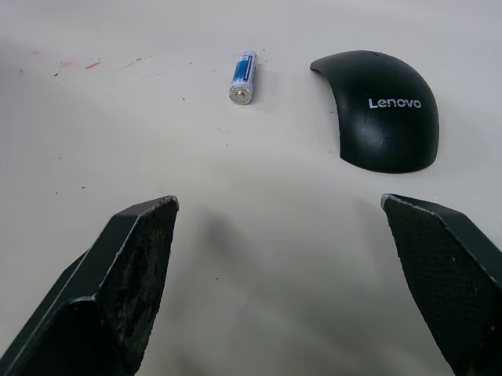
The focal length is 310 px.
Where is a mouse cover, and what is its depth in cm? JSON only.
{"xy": [384, 110], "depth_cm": 14.5}
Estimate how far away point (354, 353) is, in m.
0.087
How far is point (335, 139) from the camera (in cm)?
16.3
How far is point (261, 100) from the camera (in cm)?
18.5
